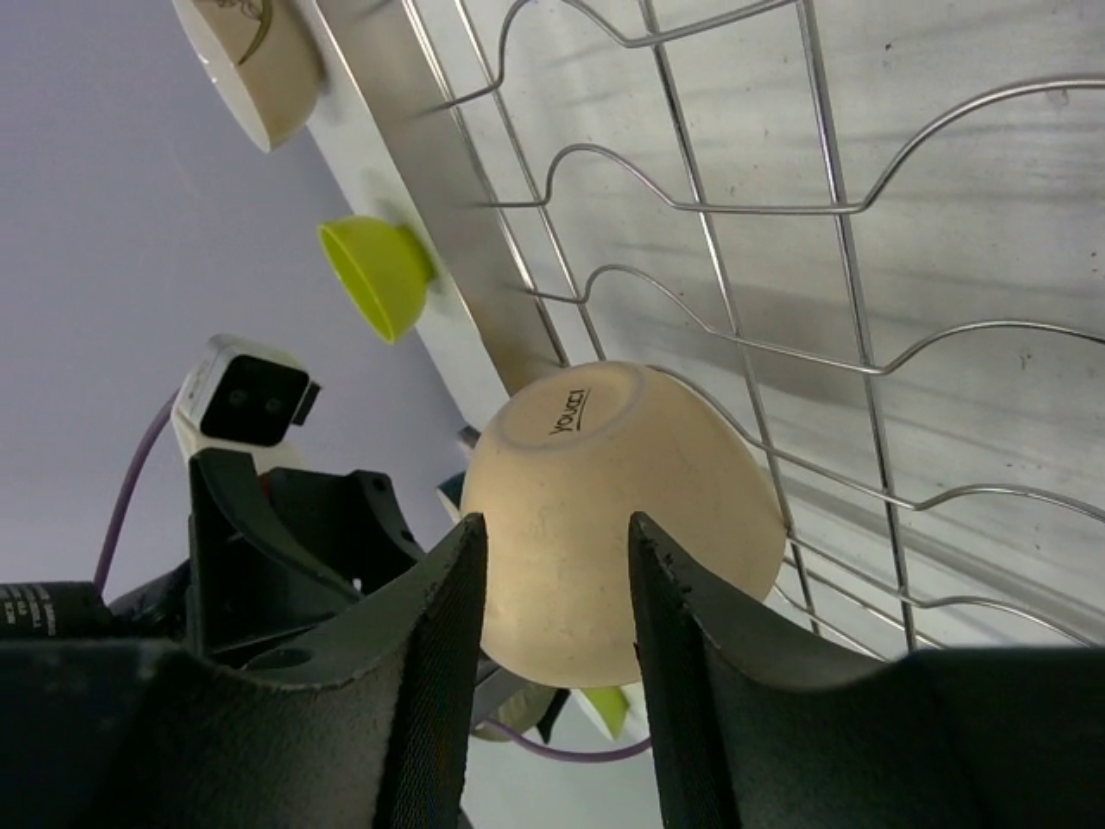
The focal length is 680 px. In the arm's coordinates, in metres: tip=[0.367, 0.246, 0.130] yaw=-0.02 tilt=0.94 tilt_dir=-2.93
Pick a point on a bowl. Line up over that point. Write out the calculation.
Bowl: pixel (605, 441)
Spot straight below the gripper: (904, 267)
Offset right in the image ≈ -0.017 m
Offset up in the image ≈ -0.026 m
Image right, in the arm's axes = (cos(yaw), sin(yaw)) = (cos(-0.02), sin(-0.02)) = (1.000, -0.020)
Image up, in the arm's axes = (-sin(yaw), cos(yaw)) = (0.020, 1.000)
Move = offset right · image right + offset up · image up = -0.017 · (1.000, -0.020) + (-0.026) · (0.020, 1.000) = (-0.018, -0.026) m
Target = tip + move = (0.367, 0.246) + (-0.018, -0.026) = (0.349, 0.220) m
Length of the move = √((-0.018)² + (-0.026)²) = 0.032 m
Already lined up (within 0.02 m)? 0.032 ≥ 0.02, so no
